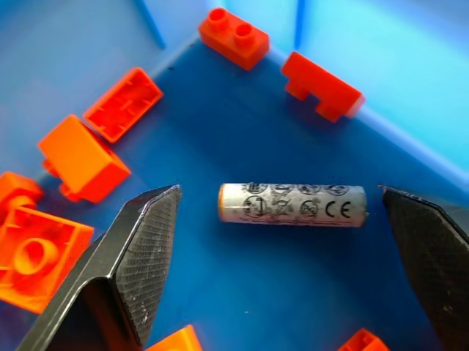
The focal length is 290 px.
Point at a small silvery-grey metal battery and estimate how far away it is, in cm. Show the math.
Position in the image: (292, 203)
Edge pixels: (217, 203), (366, 206)
Apparent span = sqrt((366 - 217)**2 + (206 - 203)**2) = 149 px
Real span ~ 5.3 cm
Depth = focal length * real span / apparent span = 290 * 5.3 / 149 = 10.3 cm
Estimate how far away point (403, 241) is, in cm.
8.5
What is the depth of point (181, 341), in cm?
9.9
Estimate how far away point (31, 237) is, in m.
0.117
